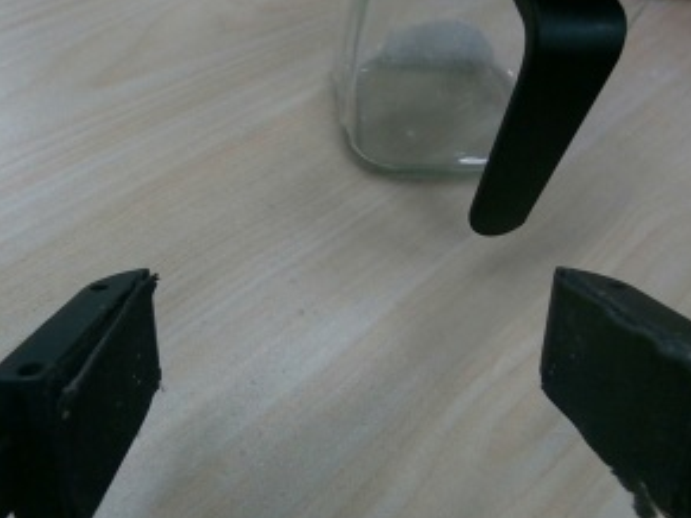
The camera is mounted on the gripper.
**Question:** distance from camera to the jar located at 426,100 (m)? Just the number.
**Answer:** 0.194

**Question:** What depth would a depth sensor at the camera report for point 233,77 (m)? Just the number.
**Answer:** 0.188

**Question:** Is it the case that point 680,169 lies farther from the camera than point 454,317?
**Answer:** yes

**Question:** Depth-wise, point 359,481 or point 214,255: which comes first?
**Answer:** point 359,481

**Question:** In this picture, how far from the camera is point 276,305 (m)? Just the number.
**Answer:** 0.141

